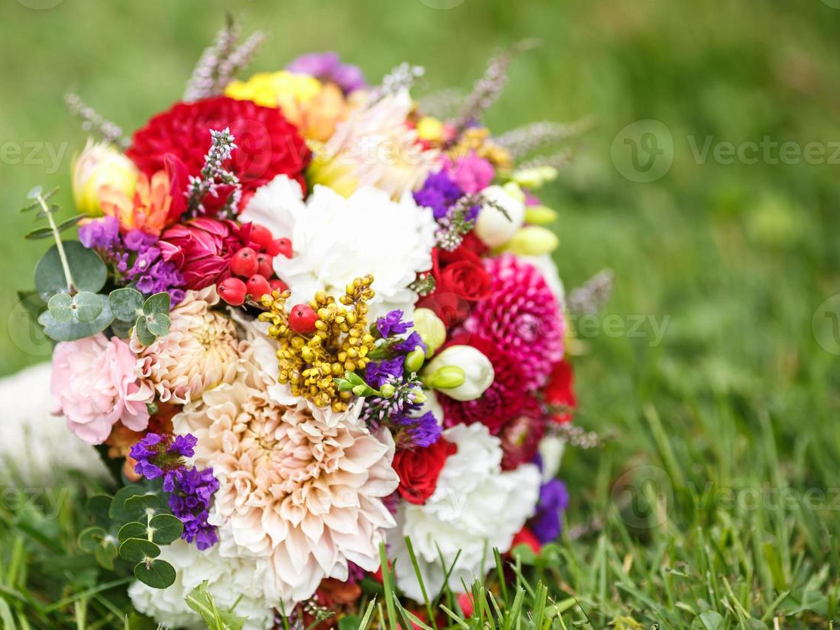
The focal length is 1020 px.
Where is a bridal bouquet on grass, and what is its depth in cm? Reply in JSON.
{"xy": [307, 339], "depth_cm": 42.1}
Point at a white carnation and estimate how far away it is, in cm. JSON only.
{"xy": [347, 240], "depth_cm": 42.3}
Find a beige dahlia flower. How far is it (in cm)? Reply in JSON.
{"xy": [292, 482], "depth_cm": 41.8}
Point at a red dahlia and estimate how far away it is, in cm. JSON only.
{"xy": [249, 152], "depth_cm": 44.8}
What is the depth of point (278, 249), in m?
0.44
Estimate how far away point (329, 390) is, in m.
0.41
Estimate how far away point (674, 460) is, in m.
0.56
